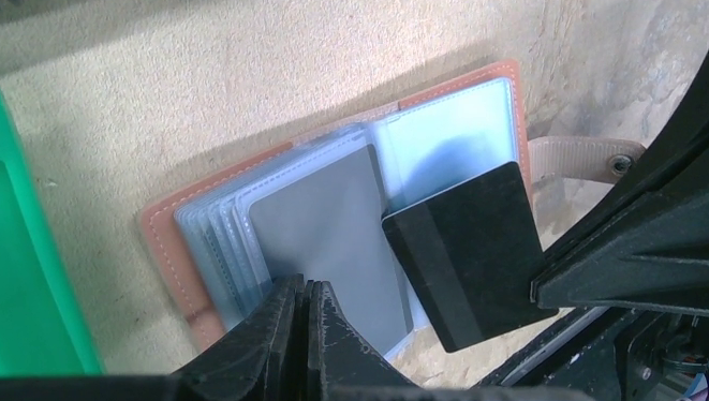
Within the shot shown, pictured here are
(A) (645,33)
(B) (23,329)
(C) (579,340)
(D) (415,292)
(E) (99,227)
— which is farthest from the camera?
(C) (579,340)

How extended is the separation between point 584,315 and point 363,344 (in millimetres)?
280

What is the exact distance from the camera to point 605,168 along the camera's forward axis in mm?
214

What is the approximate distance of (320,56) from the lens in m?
0.164

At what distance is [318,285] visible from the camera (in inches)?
5.22

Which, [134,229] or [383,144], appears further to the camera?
[383,144]

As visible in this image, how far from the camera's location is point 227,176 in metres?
0.154

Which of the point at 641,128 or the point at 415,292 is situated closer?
the point at 415,292

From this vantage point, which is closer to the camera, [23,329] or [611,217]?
[23,329]

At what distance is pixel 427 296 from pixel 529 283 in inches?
1.72

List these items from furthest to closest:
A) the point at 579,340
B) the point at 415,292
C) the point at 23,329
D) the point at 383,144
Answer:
the point at 579,340 → the point at 415,292 → the point at 383,144 → the point at 23,329

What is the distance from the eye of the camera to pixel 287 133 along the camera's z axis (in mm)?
164

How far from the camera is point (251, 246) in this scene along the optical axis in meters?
0.140

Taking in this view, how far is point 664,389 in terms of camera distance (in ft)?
1.289

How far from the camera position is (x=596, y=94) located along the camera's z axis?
259 mm

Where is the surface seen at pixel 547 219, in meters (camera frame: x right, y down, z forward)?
(0.107, 0.011, 0.263)

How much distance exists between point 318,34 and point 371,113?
0.036 metres

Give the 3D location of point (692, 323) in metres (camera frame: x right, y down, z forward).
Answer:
(0.258, 0.094, 0.360)

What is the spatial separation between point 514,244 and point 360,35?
103mm

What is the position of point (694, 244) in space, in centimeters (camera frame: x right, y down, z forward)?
(12.7, 1.7, 17.7)

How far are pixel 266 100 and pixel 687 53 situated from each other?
0.932 feet

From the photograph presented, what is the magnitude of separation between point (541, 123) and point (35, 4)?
0.217 metres

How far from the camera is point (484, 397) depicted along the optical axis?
3.3 centimetres
